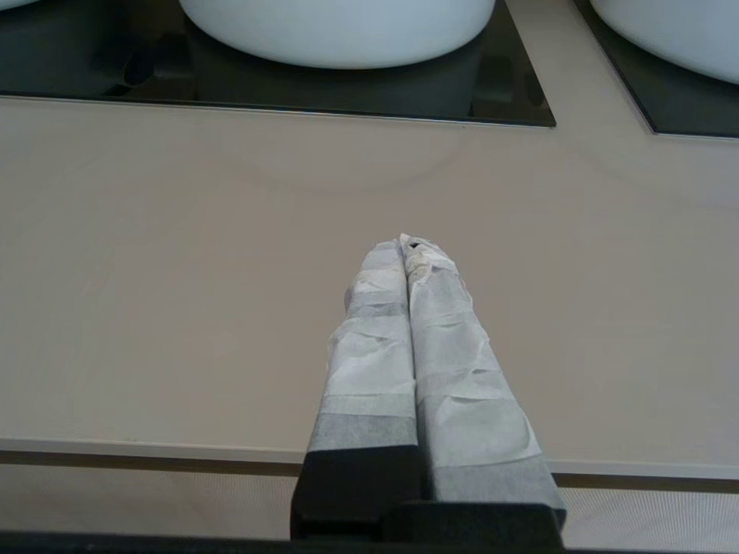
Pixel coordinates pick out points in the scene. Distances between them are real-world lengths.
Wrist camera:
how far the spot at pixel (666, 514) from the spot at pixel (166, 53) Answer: Roughly 48.7 cm
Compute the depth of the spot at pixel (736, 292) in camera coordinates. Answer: Roughly 30.1 cm
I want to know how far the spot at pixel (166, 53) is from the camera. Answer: Roughly 43.3 cm
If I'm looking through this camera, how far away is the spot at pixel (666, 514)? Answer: Roughly 23.1 cm
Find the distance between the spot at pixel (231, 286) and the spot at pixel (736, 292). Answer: Roughly 30.3 cm
